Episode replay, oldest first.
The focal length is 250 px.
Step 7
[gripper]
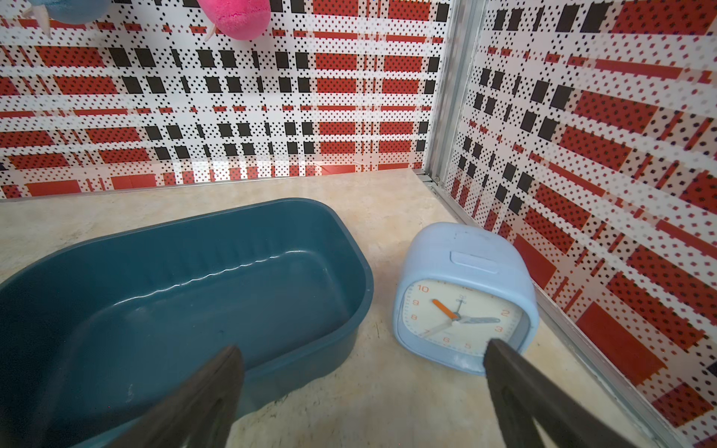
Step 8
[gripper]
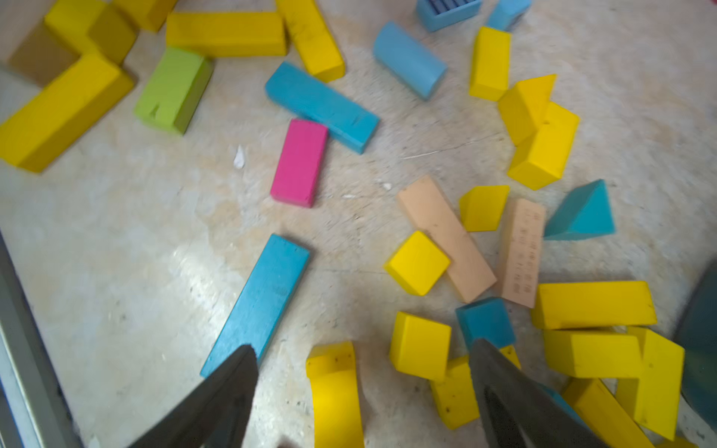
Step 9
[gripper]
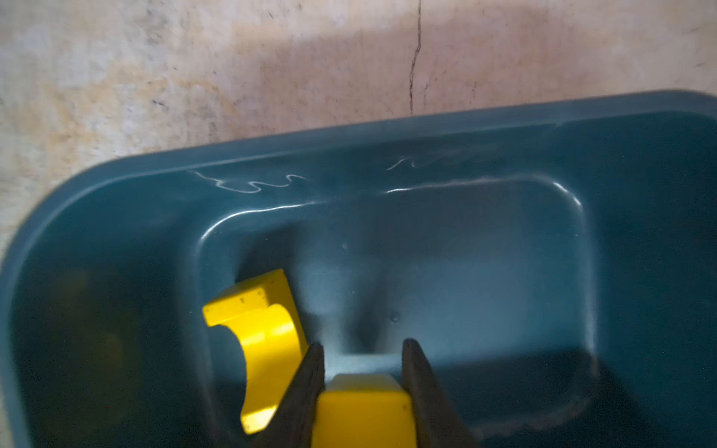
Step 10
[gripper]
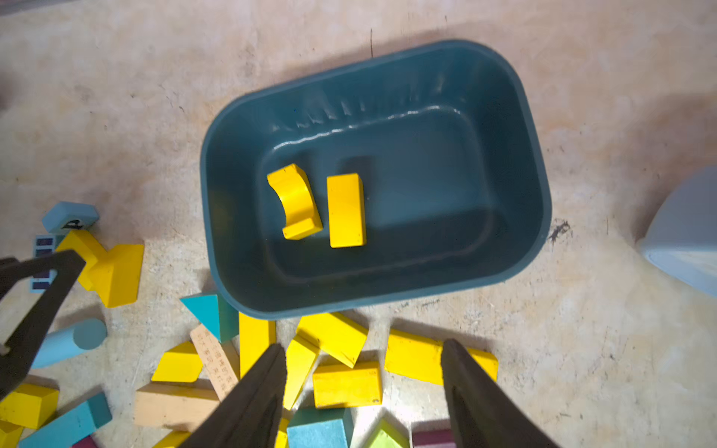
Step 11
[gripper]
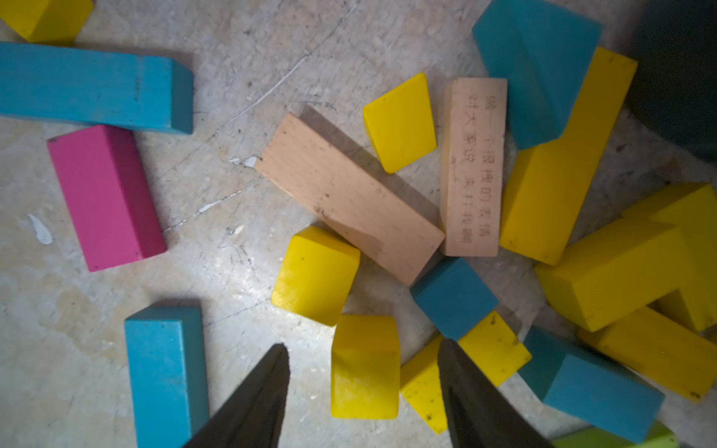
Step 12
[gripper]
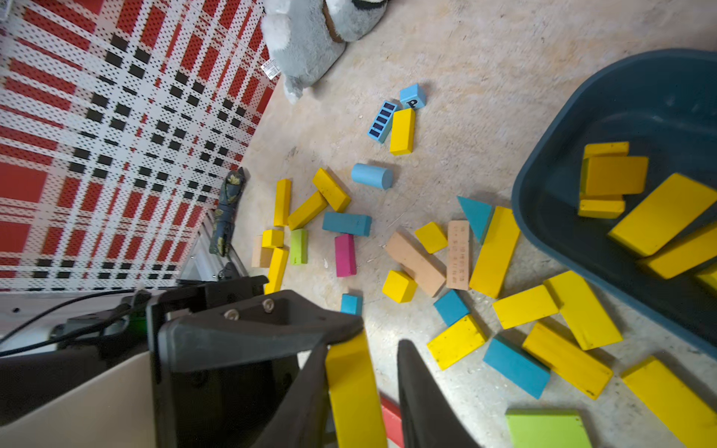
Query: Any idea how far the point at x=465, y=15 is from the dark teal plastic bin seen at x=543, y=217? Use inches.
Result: 11.5 inches
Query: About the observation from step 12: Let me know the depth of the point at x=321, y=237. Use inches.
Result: 17.7 inches
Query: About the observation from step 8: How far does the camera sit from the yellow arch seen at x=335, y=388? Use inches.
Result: 6.0 inches
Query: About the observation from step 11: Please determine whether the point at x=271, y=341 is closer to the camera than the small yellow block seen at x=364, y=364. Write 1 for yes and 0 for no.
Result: 0
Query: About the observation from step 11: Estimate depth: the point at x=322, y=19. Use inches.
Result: 4.8 inches
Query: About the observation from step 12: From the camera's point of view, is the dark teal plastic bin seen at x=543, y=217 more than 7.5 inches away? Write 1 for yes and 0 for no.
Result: 1
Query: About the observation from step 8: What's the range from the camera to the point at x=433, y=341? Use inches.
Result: 6.2 inches
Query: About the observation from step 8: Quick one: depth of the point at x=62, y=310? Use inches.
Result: 6.5 inches
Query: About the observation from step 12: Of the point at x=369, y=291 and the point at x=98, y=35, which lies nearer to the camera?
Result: the point at x=369, y=291
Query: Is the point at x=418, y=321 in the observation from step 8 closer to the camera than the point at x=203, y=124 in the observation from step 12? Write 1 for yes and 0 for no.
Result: 1
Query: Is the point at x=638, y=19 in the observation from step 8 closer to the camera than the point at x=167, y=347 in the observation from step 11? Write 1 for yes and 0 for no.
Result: 0
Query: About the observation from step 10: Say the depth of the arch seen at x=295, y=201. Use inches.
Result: 9.2 inches
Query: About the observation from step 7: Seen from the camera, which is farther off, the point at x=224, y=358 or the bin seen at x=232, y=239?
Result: the bin seen at x=232, y=239
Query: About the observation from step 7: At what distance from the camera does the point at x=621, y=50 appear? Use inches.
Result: 9.3 inches
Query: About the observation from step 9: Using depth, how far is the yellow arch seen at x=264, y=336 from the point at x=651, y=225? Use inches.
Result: 7.1 inches
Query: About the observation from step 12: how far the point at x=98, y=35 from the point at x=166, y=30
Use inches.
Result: 4.2 inches
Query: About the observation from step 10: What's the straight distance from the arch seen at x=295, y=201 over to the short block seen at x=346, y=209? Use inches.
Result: 2.0 inches
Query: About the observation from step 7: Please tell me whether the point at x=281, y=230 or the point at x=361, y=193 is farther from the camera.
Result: the point at x=361, y=193
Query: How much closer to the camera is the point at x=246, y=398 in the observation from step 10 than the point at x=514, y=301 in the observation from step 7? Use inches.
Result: 3.3 inches
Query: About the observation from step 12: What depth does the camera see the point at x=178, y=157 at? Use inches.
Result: 24.1 inches
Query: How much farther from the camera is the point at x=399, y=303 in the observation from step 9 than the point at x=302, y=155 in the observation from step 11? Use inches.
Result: 1.0 inches
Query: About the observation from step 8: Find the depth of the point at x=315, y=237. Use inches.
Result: 7.5 inches
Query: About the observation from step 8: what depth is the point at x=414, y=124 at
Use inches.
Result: 8.7 inches
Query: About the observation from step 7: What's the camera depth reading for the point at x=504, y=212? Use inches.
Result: 15.4 inches
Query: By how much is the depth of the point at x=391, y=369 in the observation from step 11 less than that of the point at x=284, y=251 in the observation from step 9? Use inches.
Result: 1.0 inches
